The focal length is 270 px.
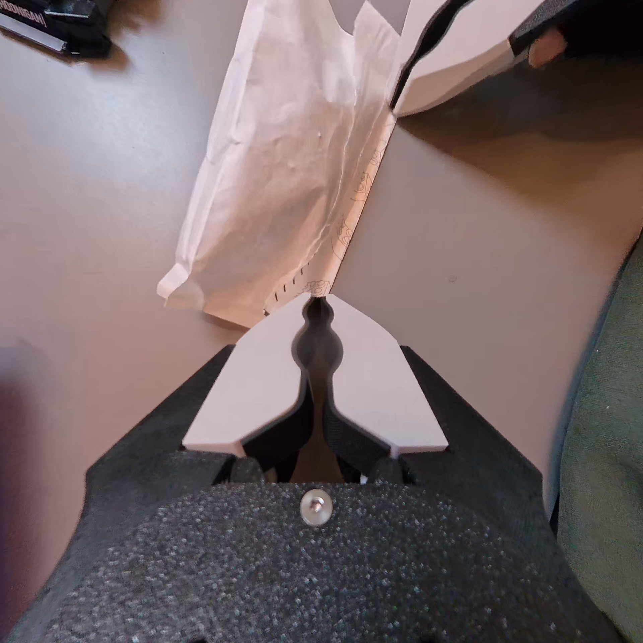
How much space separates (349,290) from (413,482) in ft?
0.340

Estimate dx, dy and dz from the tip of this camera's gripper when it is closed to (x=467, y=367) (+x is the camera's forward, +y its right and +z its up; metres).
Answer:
(0.012, 0.085, -0.036)

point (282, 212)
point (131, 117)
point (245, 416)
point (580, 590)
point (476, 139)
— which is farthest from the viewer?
point (476, 139)

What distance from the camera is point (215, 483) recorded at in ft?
0.185

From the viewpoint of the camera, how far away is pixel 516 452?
0.064m

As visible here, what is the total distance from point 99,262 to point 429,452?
161 millimetres

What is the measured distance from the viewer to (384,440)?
6.5cm

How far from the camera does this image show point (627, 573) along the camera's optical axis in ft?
0.391

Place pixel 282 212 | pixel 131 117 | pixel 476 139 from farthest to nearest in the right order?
pixel 476 139 → pixel 131 117 → pixel 282 212

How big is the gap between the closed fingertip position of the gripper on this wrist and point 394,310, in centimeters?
4.3

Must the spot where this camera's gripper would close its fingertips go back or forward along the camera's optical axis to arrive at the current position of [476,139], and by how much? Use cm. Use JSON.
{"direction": "forward", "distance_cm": 1.9}

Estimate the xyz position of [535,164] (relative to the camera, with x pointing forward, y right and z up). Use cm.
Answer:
(16.7, 13.2, 9.7)

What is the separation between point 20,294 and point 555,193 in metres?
0.296

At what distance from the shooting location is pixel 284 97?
10.3 cm

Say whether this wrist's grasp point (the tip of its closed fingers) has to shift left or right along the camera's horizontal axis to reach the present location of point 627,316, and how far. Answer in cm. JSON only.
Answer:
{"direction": "right", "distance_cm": 16.3}

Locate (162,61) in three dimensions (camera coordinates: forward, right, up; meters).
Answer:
(0.139, -0.082, 0.134)

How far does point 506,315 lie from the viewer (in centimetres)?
16.0

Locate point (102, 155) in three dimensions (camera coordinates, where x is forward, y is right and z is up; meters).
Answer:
(0.133, -0.108, 0.082)

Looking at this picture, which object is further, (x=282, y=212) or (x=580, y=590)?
(x=282, y=212)

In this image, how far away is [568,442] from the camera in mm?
145

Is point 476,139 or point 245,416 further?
point 476,139

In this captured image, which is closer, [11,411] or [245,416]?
[245,416]

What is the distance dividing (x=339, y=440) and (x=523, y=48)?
0.171 meters

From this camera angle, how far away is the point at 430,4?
12.1 centimetres

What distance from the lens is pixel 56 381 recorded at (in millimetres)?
126

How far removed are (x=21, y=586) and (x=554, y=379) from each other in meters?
0.289

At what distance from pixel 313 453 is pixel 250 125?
0.149 metres
